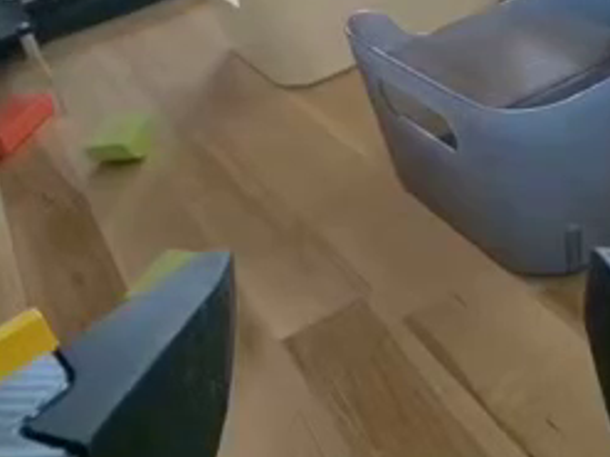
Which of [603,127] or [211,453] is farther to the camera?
[603,127]

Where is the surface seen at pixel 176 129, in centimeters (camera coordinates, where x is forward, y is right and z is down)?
(50.0, -7.9, -6.2)

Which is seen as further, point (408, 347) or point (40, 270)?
point (40, 270)

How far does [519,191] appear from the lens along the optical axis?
293 mm

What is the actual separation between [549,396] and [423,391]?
0.043 m

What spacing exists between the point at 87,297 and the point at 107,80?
0.262 meters

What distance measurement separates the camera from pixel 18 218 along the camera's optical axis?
45.6cm

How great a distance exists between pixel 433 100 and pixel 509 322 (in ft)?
0.292

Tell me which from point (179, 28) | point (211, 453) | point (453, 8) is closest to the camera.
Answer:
point (211, 453)

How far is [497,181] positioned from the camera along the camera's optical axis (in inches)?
11.73

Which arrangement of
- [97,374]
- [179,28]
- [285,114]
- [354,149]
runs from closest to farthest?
[97,374] < [354,149] < [285,114] < [179,28]

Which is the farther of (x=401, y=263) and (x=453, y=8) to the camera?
(x=453, y=8)

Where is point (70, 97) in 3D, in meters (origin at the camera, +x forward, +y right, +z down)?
(0.586, -0.170, -0.096)

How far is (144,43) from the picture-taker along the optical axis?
644 mm

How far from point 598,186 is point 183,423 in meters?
0.246

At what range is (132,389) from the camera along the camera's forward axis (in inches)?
2.75

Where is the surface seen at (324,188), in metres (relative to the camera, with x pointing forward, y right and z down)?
(0.409, 0.011, -0.021)

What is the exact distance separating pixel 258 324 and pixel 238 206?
0.300 ft

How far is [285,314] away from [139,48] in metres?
0.369

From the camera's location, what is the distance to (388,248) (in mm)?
358

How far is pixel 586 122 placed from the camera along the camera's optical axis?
271 mm

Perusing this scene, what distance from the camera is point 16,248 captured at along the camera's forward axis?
43.3 cm

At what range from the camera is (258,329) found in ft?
1.101
